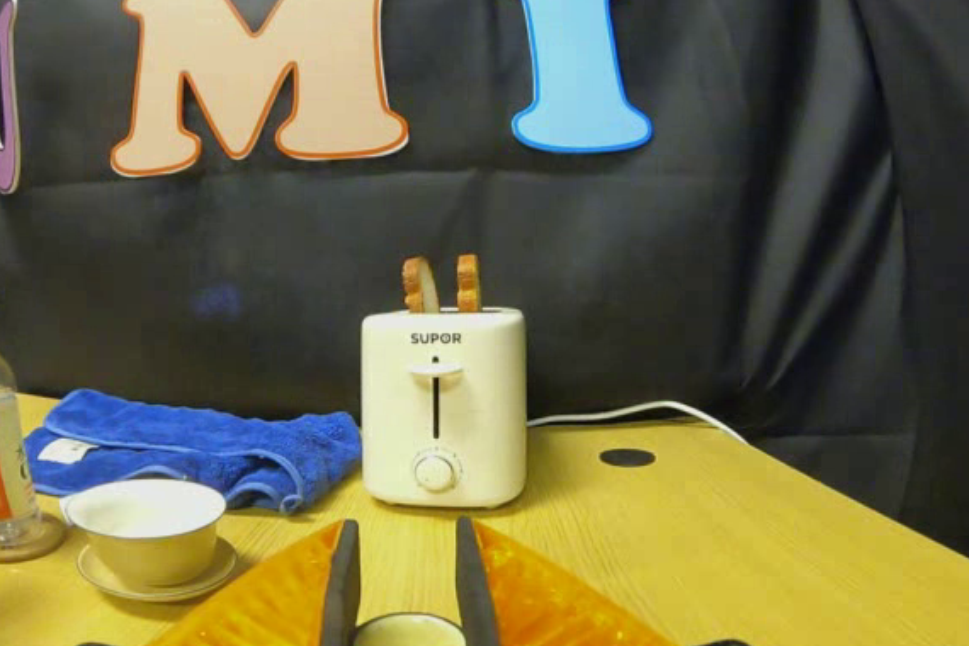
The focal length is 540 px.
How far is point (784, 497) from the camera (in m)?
0.328
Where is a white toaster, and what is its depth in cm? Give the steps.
Location: (447, 356)
Endpoints: (361, 408), (524, 408)
Apparent size = 524 - 361 = 163 px
Real size ≈ 12.5 cm
Depth = focal length * real size / apparent size = 540 * 12.5 / 163 = 41.4 cm
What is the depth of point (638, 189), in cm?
57.2
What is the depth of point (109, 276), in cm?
65.0
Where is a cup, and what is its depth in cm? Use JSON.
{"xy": [145, 517], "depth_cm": 25.5}
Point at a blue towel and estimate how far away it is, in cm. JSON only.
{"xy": [266, 461], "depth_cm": 41.1}
